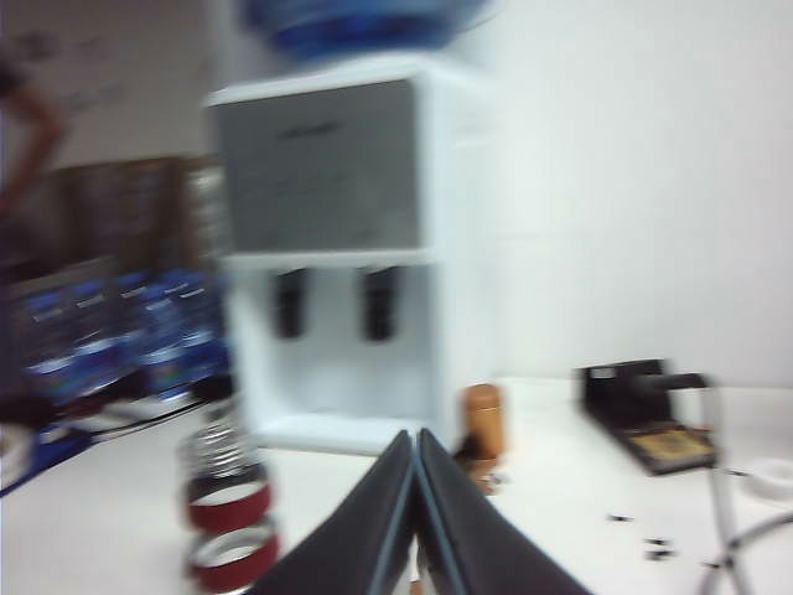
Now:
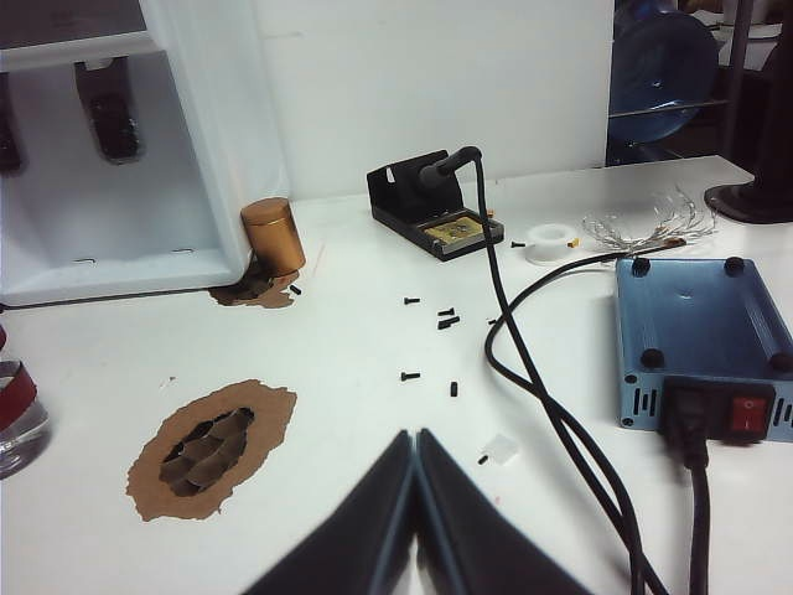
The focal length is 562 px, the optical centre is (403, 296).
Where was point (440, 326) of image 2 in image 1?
[649, 557]
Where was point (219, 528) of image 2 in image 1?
out of view
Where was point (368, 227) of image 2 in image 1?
[572, 418]
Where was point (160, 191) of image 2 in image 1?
[396, 367]
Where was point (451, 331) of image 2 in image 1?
[661, 565]
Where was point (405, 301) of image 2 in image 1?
[612, 518]
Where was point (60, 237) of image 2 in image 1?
[309, 390]
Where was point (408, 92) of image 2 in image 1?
[623, 295]
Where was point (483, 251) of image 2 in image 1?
[697, 474]
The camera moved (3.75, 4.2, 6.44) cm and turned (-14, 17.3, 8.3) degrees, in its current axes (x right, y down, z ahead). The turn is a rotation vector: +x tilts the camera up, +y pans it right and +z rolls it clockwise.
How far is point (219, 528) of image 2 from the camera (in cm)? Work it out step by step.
In image 1: out of view, so can't triangulate
Depth ≈ 30.6 cm
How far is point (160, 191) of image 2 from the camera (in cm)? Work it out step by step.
In image 1: (396, 367)
Lens distortion: small
With the camera's turn undone = (396, 367) rotated by (14, -17.3, -8.3) degrees = (221, 242)
Disparity in x = 221 − 160 = 61 px
Pixels from centre = 221 − 403 = -182 px
Depth = (focal length × move right − pixels from centre × move ahead) ÷ disparity = (562 × 3.75 − (-182) × 6.44) ÷ 61 = (2107.5 − (-1172.08)) ÷ 61 = 3279.58 ÷ 61 = 53.8 cm
